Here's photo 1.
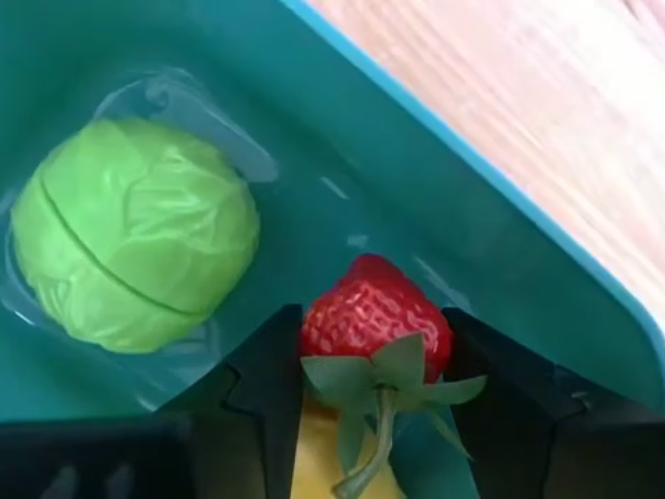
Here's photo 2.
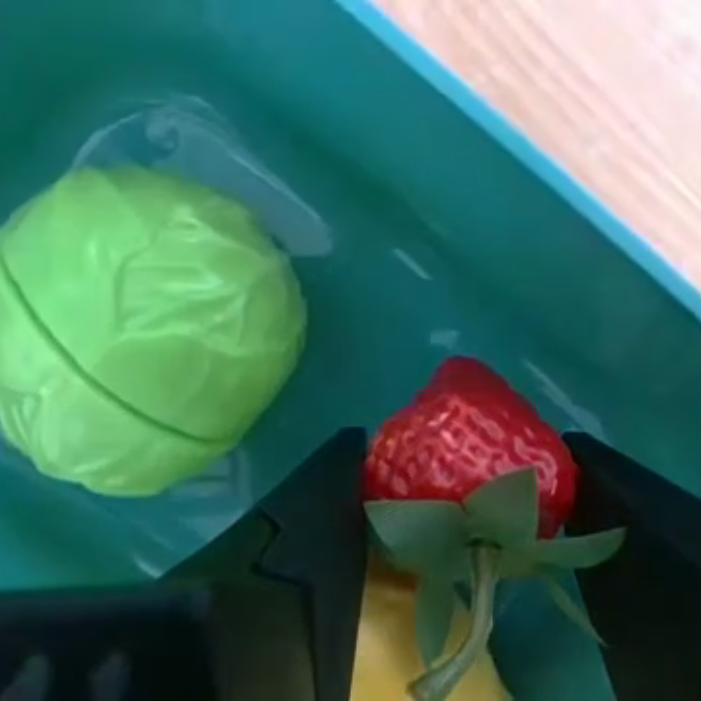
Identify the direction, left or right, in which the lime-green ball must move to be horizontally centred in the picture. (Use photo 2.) right
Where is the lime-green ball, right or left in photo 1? left
